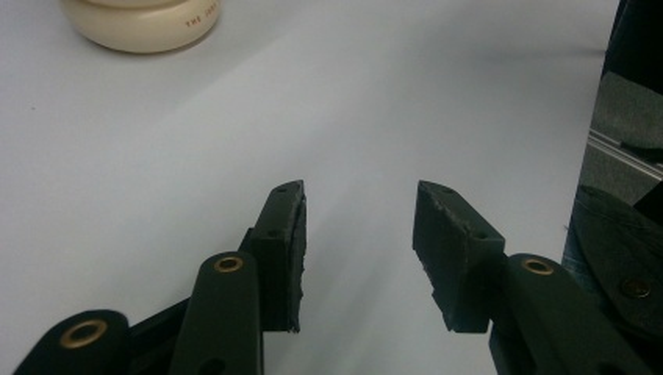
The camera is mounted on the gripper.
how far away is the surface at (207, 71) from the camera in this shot around 23.4 cm
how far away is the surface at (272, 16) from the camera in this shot around 27.7 cm
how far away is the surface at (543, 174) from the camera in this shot around 22.6 cm
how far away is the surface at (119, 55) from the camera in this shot around 23.1 cm
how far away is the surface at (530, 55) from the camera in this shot around 29.9 cm
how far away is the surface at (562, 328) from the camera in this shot around 5.3 cm
